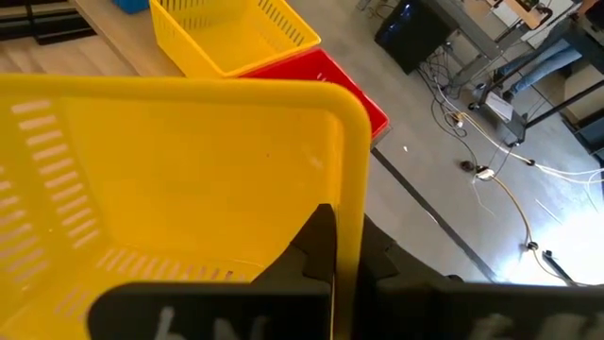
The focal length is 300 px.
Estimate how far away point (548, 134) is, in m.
3.481
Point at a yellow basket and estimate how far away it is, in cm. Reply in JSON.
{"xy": [223, 37], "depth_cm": 37.1}
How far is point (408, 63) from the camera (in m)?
2.614
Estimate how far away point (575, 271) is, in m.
2.338
